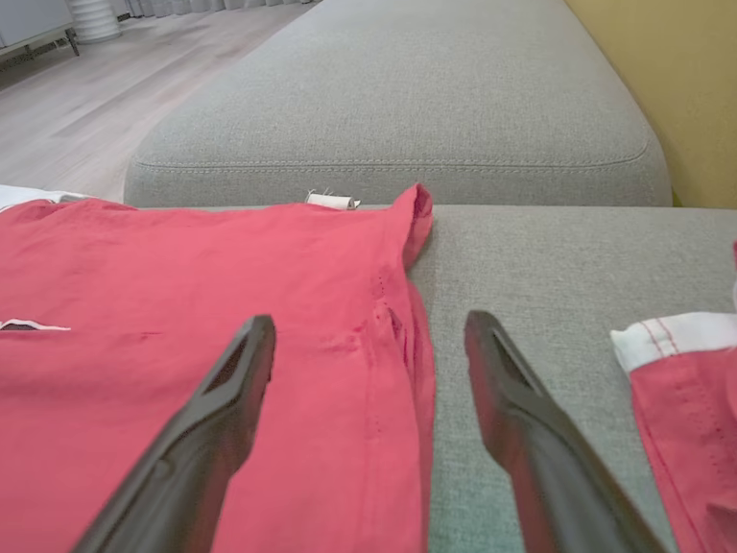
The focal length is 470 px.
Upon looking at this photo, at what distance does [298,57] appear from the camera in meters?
0.611

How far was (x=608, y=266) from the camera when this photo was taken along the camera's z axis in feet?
0.730

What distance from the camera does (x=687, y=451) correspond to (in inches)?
5.30

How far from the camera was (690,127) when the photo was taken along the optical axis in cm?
46.2

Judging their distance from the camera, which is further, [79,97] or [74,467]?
[79,97]

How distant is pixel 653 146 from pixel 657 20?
0.242m

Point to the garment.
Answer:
[37,406]

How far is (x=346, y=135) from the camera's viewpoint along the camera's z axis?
1.457ft

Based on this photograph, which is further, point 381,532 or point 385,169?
point 385,169

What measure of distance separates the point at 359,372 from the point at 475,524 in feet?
0.193

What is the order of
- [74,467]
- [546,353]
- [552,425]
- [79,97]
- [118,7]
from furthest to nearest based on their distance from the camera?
[118,7] > [79,97] > [546,353] > [74,467] > [552,425]

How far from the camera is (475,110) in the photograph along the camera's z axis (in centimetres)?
44.2

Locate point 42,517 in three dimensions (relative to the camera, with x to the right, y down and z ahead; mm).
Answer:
(-93, 69, 129)

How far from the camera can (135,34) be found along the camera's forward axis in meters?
2.976

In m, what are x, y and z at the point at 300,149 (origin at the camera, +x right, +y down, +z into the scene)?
(-0.063, -0.119, 0.446)

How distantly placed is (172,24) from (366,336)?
3.587 m

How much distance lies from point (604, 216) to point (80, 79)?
8.428ft

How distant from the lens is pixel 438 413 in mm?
156
